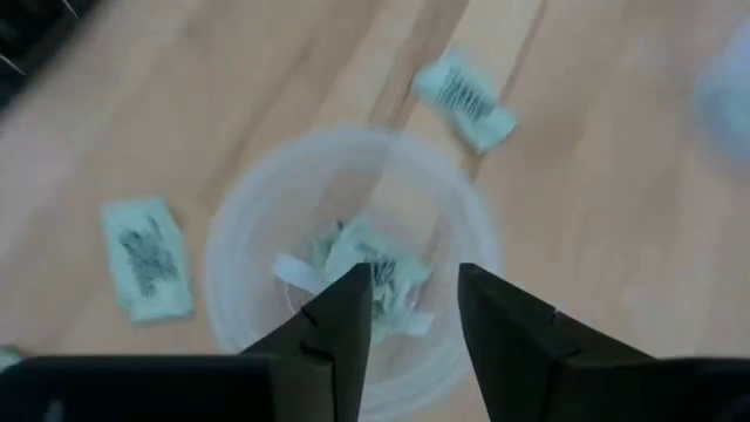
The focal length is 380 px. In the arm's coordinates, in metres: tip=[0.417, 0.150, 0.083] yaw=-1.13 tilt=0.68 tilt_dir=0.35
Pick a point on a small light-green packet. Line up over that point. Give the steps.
Small light-green packet: at (449, 82)
Spot straight below the gripper: (389, 301)
Error right in the image: about 0.035 m
Error up in the image: about 0.123 m
Image right, in the arm's axes = (cos(yaw), sin(yaw)) = (cos(-1.13), sin(-1.13)) = (0.427, -0.904)
Image up, in the arm's axes = (-sin(yaw), cos(yaw)) = (0.904, 0.427)
Move = error right * image right + error up * image up = 0.035 * (0.427, -0.904) + 0.123 * (0.904, 0.427) = (0.126, 0.021) m
Target = tip + move = (0.417, 0.150) + (0.126, 0.021) = (0.543, 0.171) m
Distance to move = sqrt(0.126^2 + 0.021^2) = 0.128 m
Lined up before the move (within 0.02 m)? 0.128 >= 0.02, so no
